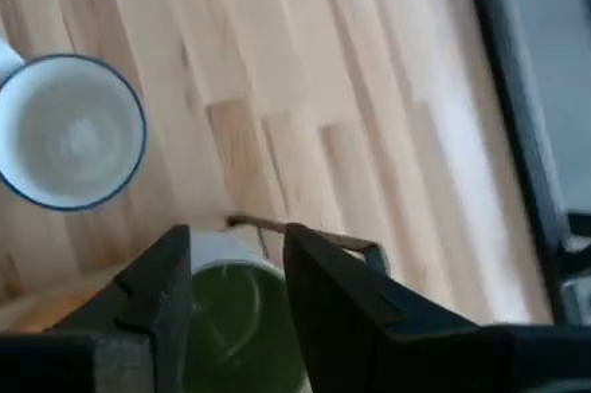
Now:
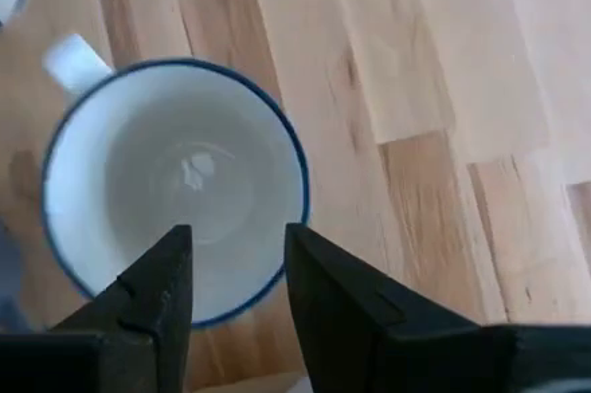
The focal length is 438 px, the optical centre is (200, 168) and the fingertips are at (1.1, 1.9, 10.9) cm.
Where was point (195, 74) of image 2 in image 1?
[79, 64]
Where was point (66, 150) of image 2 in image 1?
out of view
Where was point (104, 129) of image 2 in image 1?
[16, 103]
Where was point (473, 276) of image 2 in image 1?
[266, 191]
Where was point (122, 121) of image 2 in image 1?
[28, 97]
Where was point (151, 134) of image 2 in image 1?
[50, 102]
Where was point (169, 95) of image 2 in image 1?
[61, 79]
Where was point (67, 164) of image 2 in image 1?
out of view
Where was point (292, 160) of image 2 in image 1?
[139, 125]
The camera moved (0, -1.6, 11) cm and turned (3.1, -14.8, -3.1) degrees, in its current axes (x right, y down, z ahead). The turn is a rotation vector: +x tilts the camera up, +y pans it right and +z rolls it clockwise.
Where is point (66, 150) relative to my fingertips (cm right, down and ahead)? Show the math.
Same point in image 1: out of view, so can't triangulate
Depth by eye ≈ 14.1 cm
Right of the camera = (x - centre x) * depth / focal length = (66 - 200) * 14.1 / 438 = -4.3 cm
Down from the camera = (y - centre y) * depth / focal length = (150 - 168) * 14.1 / 438 = -0.6 cm
Offset = (right, down, depth) - fingertips = (-4.3, -0.6, 14.1) - (1.1, 1.9, 10.9) = (-5.4, -2.5, 3.2) cm
Between the fingers? no
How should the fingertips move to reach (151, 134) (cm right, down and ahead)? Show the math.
Same point in image 1: (50, 102)
Lens distortion: small
Without the rotation = (50, 102) rotated by (-3.1, 14.8, 3.1) degrees = (172, 124)
Disparity in x = 172 - 151 = 21 px
Pixels from centre = 172 - 200 = -28 px
Depth = (focal length * move right - pixels from centre * move ahead) / disparity = (438 * 0 - (-28) * 11) / 21 = (0 - (-308)) / 21 = 308 / 21 = 14.7 cm
Right of the camera = (x - centre x) * depth / focal length = (151 - 200) * 14.7 / 438 = -1.6 cm
Down from the camera = (y - centre y) * depth / focal length = (134 - 168) * 14.7 / 438 = -1.1 cm
Offset = (right, down, depth) - fingertips = (-1.6, -1.1, 14.7) - (1.1, 1.9, 10.9) = (-2.7, -3.0, 3.8) cm
Between the fingers? no
